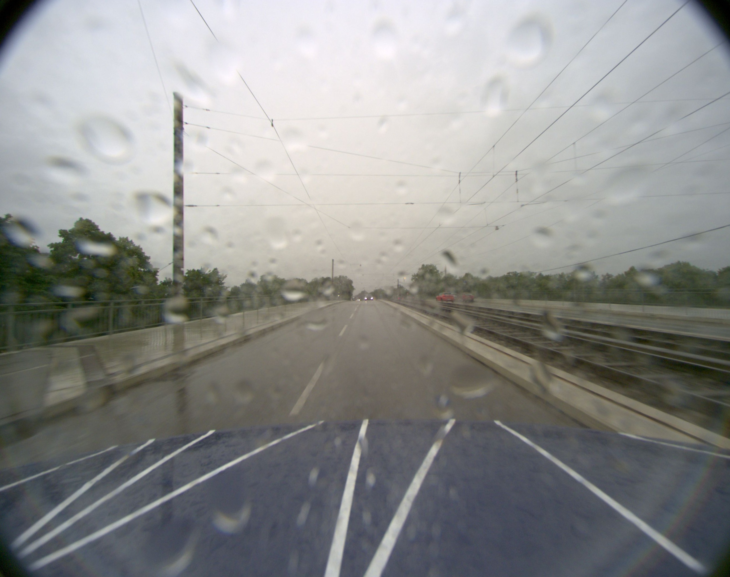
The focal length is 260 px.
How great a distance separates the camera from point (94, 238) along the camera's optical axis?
30.7 meters

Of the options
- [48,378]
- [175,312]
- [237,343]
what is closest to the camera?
[48,378]

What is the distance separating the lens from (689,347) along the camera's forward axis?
6.58 meters

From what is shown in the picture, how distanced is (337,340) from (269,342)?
235 centimetres

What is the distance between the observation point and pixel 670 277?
64669mm

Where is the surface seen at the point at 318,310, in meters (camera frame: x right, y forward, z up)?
(-4.13, 22.33, -1.67)

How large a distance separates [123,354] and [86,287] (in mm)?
34991

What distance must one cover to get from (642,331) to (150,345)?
53.0 ft

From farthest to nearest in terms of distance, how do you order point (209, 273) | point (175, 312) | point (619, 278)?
point (619, 278) → point (209, 273) → point (175, 312)

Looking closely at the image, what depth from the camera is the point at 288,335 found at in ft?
32.8

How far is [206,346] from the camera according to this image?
7.61 metres

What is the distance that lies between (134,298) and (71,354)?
115 ft

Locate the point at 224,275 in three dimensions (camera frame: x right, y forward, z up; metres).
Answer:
(-27.69, 49.94, 2.98)

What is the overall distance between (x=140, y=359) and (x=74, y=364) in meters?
1.15

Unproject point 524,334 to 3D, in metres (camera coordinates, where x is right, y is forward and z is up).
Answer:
(5.32, 8.62, -1.44)

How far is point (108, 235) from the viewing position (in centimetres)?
3194

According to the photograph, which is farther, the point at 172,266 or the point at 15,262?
the point at 15,262

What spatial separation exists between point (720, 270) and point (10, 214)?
119891mm

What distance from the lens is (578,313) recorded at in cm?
1972

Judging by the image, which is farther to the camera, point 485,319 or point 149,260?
point 149,260

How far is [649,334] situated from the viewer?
8.21 meters

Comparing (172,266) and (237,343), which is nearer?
(237,343)

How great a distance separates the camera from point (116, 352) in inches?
274
